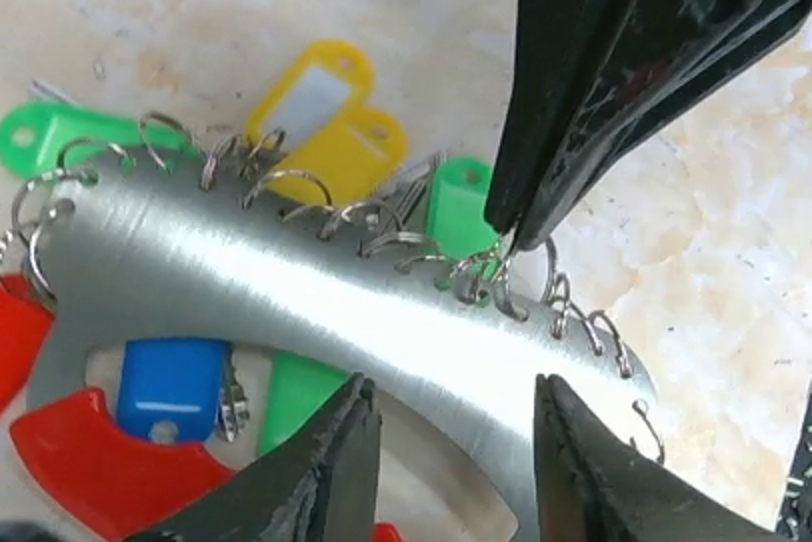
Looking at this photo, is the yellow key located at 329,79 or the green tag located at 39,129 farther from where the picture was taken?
In terms of distance to the camera, between the yellow key located at 329,79 and the green tag located at 39,129 the larger belongs to the yellow key.
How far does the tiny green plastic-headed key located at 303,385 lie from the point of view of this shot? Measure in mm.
Relative to the camera, the tiny green plastic-headed key located at 303,385 sits at a depth of 183 millimeters.
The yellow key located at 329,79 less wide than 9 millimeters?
No.
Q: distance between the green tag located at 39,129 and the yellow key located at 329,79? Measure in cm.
A straight line from the green tag located at 39,129 to the yellow key located at 329,79 would be 8 centimeters long.
